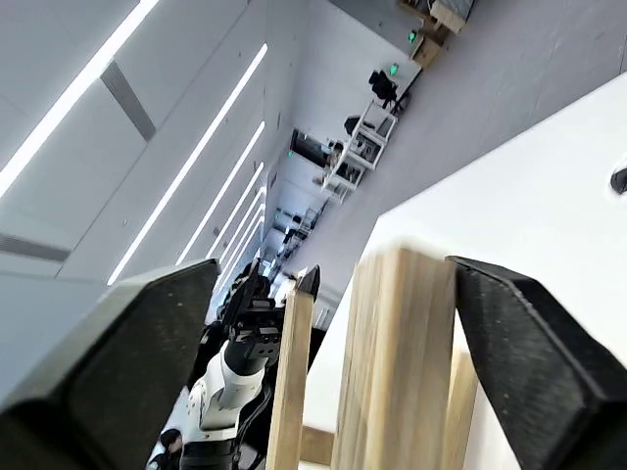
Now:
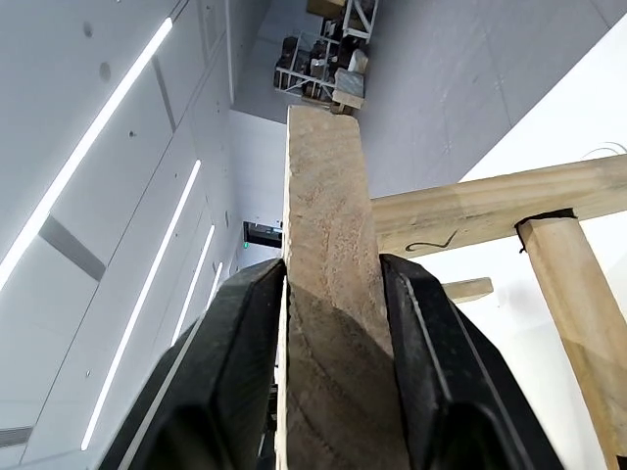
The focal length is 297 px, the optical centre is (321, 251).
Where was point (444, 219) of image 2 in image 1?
moved
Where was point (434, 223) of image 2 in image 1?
moved
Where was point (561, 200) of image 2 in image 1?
moved
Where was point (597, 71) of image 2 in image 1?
out of view
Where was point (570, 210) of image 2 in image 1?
moved
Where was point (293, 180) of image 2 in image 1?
moved
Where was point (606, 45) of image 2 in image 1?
out of view
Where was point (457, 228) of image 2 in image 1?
moved
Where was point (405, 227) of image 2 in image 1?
moved
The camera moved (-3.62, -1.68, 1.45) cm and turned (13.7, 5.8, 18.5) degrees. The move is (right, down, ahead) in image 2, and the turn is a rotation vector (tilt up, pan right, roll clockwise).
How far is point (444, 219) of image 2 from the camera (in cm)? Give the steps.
Match in image 1: it moved, so can't triangulate
Depth ≈ 13.4 cm
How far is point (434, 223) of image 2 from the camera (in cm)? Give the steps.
Match in image 1: it moved, so can't triangulate
Depth ≈ 13.4 cm
